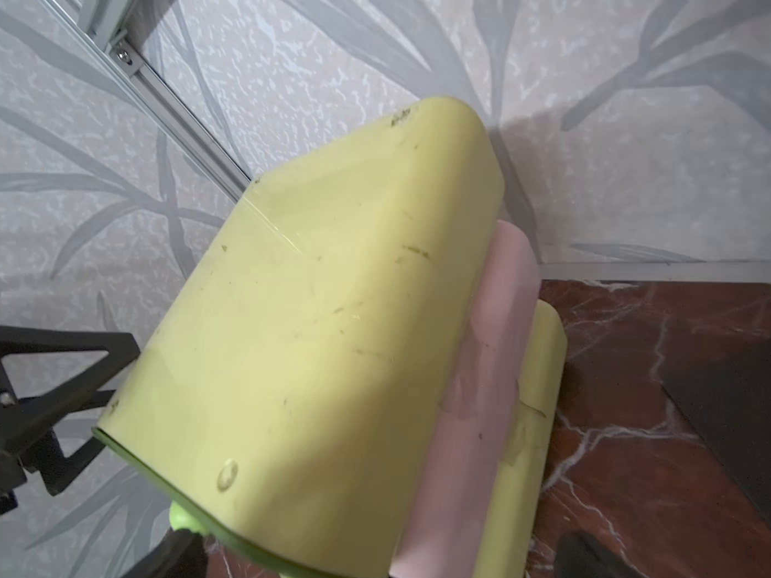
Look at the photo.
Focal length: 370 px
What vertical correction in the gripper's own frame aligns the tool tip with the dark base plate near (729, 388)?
Down: 2.0 inches

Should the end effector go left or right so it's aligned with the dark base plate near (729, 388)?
Right

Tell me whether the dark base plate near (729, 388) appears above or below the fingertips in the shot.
Above

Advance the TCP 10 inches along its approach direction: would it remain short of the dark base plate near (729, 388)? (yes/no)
No

